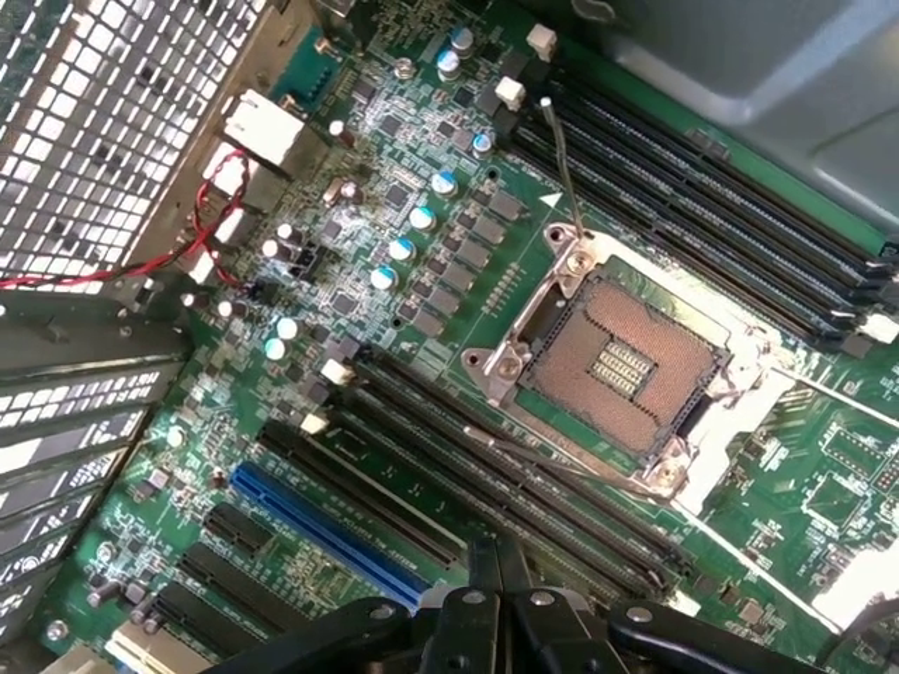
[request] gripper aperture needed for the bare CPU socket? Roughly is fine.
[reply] 0.06 m.
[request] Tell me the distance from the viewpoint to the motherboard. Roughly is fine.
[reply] 0.21 m.
